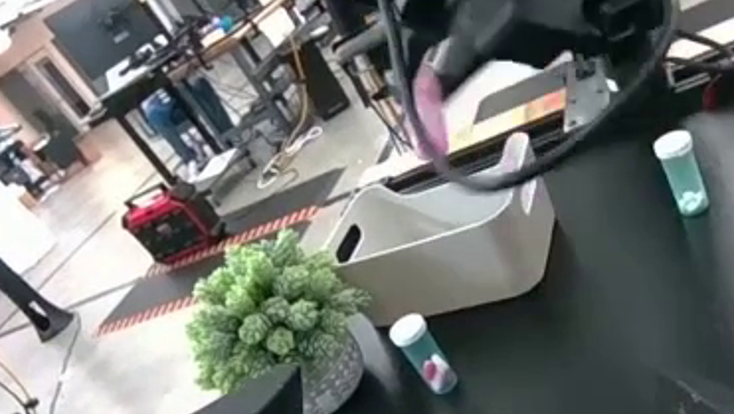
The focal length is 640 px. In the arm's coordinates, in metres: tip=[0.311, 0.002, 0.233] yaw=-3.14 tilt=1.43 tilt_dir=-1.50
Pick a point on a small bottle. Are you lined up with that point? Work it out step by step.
Small bottle: at (675, 145)
Going straight down, the gripper lands: below the picture
Offset right in the picture ~ 0.125 m
Offset up in the picture ~ 0.371 m
Picture right, in the arm's axes = (cos(yaw), sin(yaw)) = (cos(-3.14), sin(-3.14)) = (-1.000, -0.002)
Picture up, in the arm's axes = (-sin(yaw), cos(yaw)) = (0.002, -1.000)
Move = offset right * picture right + offset up * picture up = 0.125 * (-1.000, -0.002) + 0.371 * (0.002, -1.000) = (-0.124, -0.371) m
Target = tip + move = (0.311, 0.002) + (-0.124, -0.371) = (0.187, -0.369) m
Length of the move = sqrt((-0.124)**2 + (-0.371)**2) = 0.391 m
Lined up (within 0.02 m)? 0.391 >= 0.02, so no
